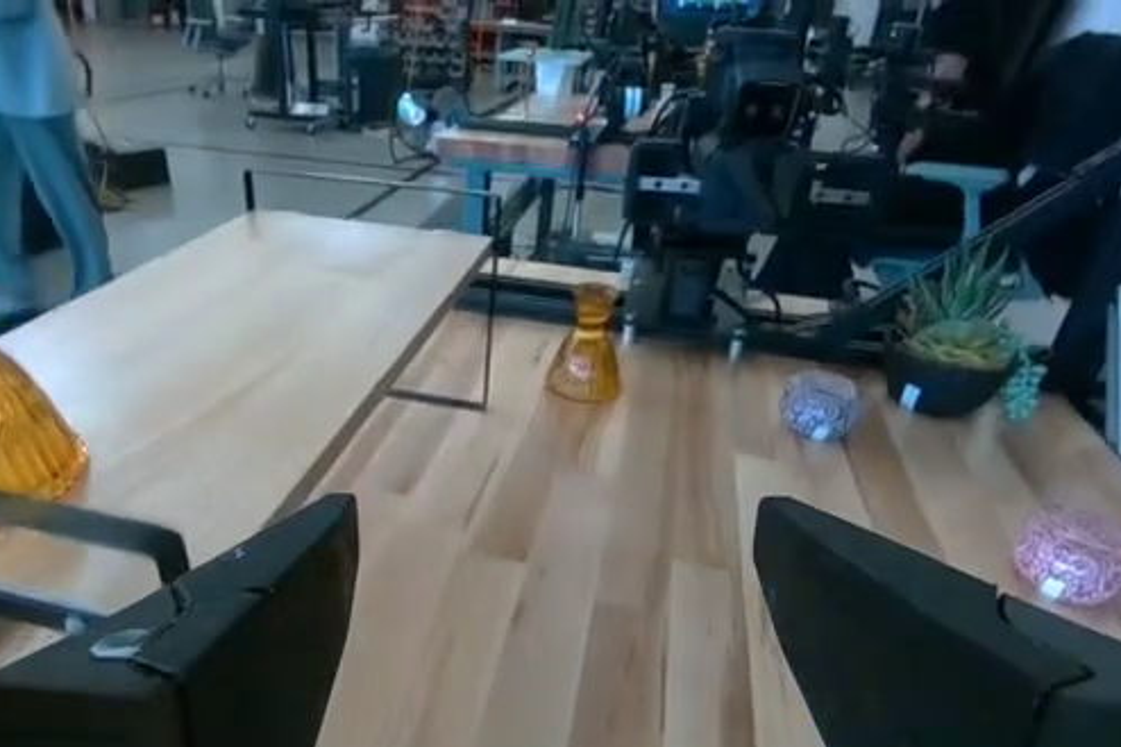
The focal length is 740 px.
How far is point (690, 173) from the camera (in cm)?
57.8
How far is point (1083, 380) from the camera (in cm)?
71.5
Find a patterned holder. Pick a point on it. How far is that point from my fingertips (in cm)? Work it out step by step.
Where the fingertips would meet: pixel (561, 545), depth: about 11.0 cm
Patterned holder: pixel (1081, 559), depth: about 45.9 cm
Ahead = object depth - fingertip depth = 45.9 - 11.0 = 34.9 cm
Right of the fingertips: about 36.1 cm
Down from the fingertips: about 7.1 cm
Total distance = sqrt(ahead^2 + right^2 + down^2) = sqrt(34.9^2 + 36.1^2 + 7.1^2) = 50.7 cm
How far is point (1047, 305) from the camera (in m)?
0.70
